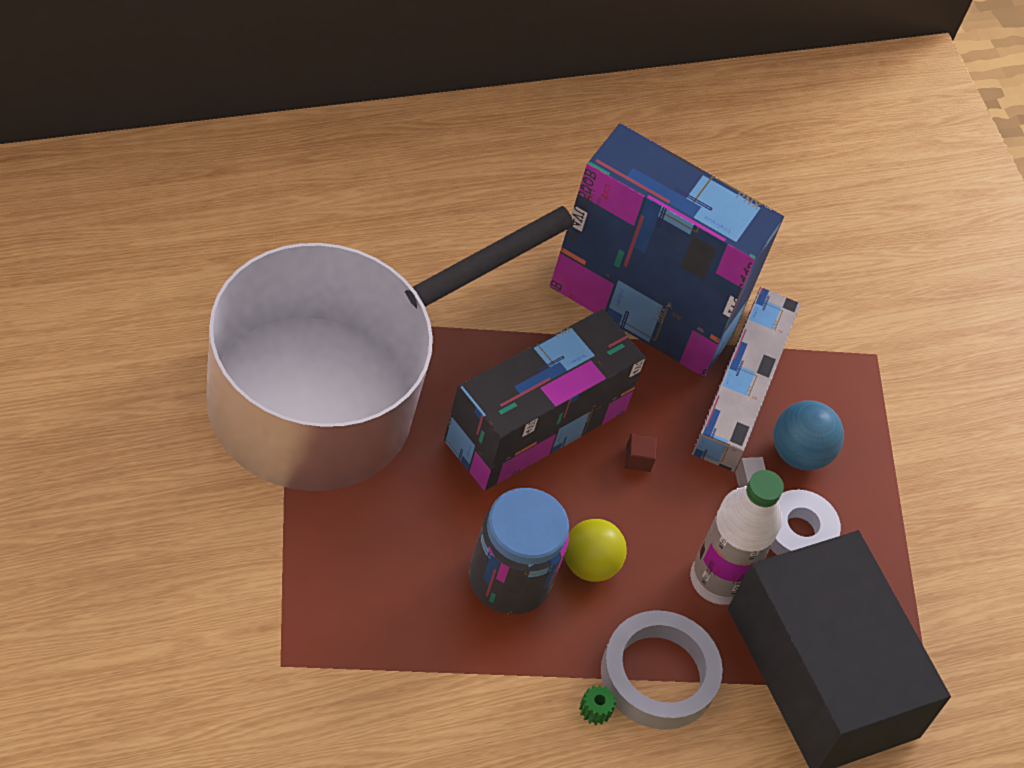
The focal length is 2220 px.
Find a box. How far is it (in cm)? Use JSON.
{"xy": [837, 651], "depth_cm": 193.0}
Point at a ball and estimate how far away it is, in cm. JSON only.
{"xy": [595, 550], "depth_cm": 198.7}
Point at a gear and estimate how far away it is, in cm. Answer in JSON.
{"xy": [597, 704], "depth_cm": 196.0}
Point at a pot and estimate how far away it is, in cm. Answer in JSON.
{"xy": [330, 356], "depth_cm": 211.4}
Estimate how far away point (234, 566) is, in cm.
197.8
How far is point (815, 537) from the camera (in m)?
2.073
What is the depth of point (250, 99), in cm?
224.7
